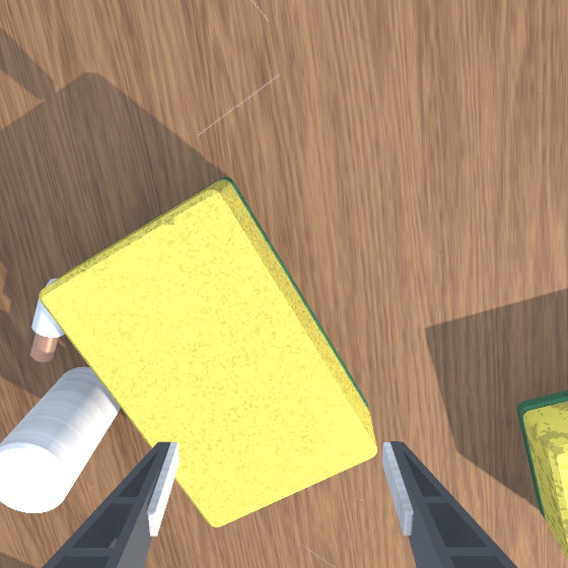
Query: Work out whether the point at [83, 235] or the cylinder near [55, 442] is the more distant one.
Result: point at [83, 235]
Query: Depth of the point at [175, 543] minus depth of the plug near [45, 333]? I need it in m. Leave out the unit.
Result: 0.046
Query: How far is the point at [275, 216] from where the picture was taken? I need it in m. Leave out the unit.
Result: 0.203
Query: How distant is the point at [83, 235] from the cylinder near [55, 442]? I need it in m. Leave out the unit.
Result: 0.078
